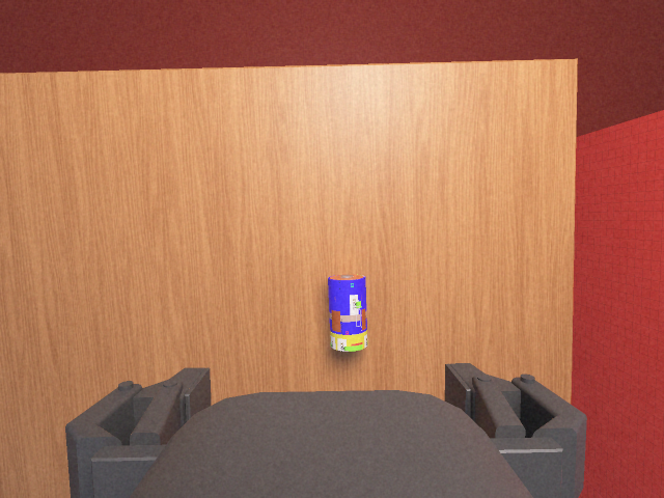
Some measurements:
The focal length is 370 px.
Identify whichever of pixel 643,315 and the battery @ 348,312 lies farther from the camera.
pixel 643,315
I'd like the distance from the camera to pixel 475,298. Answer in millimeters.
347 millimeters
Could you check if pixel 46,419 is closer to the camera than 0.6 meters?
yep
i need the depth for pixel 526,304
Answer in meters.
0.35 meters
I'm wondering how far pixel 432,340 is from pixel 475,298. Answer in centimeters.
6 centimeters
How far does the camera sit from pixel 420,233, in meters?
0.34 meters
